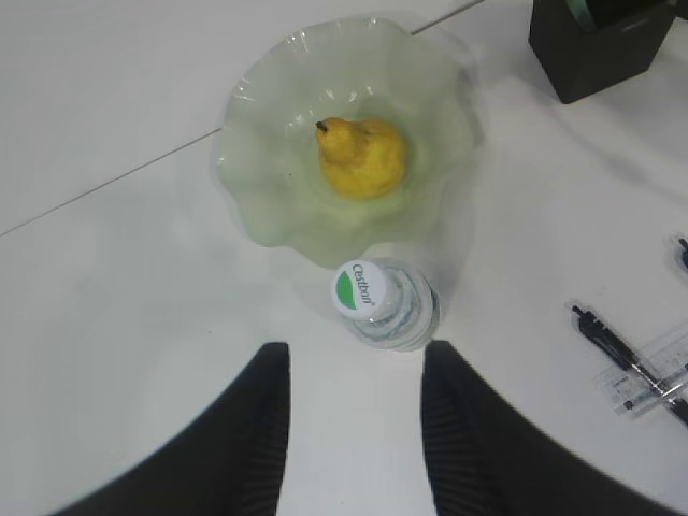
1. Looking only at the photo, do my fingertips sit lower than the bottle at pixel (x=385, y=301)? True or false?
True
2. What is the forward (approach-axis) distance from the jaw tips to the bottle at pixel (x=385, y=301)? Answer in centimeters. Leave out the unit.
14.2
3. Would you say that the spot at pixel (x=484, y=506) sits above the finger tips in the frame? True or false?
False
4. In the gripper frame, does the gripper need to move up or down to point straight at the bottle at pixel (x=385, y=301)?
down
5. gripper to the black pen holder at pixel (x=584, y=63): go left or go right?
right
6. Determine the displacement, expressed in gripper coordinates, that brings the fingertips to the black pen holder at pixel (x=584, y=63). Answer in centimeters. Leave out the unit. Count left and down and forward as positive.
(-17.0, -5.4, 30.7)
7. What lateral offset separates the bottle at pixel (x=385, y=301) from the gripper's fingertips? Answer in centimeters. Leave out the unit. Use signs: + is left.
-1.8
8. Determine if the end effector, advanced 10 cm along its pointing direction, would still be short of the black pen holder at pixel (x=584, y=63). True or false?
True
